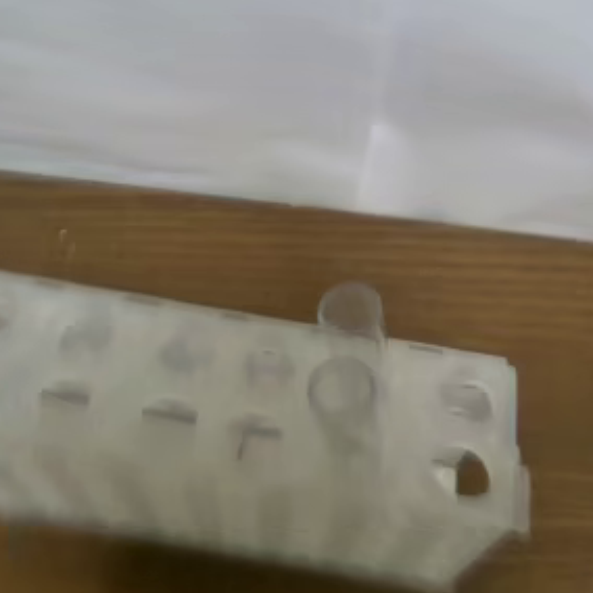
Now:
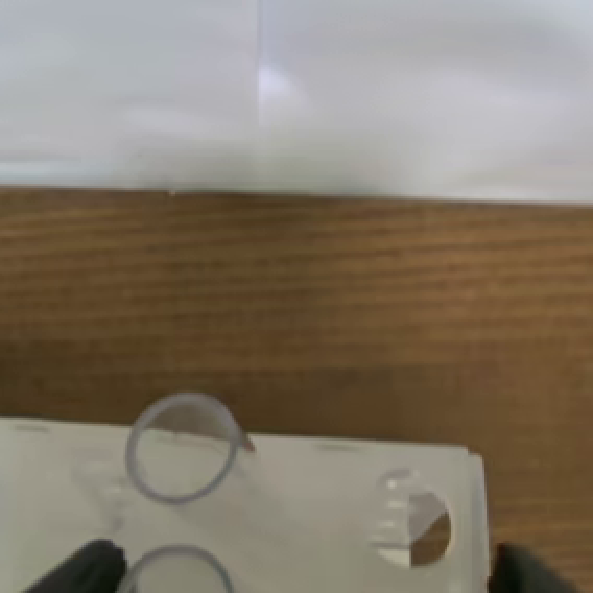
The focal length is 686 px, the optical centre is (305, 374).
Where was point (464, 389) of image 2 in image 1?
hidden
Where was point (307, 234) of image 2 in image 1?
[393, 247]
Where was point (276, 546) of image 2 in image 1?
[384, 405]
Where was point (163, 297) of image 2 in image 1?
[282, 281]
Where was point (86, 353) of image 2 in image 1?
hidden
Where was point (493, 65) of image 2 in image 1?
[547, 130]
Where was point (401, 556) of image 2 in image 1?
[462, 422]
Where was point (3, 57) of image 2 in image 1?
[193, 96]
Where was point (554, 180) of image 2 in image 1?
[589, 223]
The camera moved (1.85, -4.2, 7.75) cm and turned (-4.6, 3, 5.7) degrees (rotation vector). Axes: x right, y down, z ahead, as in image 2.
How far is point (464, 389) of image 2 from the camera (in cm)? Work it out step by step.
Match in image 1: hidden, so can't triangulate
Depth ~ 25.1 cm
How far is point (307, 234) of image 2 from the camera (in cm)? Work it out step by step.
Match in image 1: (393, 247)
Lens distortion: small
With the camera's turn undone = (393, 247) rotated by (4.6, -3, -5.7) degrees = (342, 183)
Disparity in y = 183 - 234 = -51 px
Pixels from centre = 183 - 374 = -191 px
Depth = (focal length * move down - pixels from centre * move ahead) / disparity = (686 * (-4.2) - (-191) * 7.75) / (-51) = (-2881.2 - (-1480.25)) / (-51) = -1400.95 / (-51) = 27.5 cm
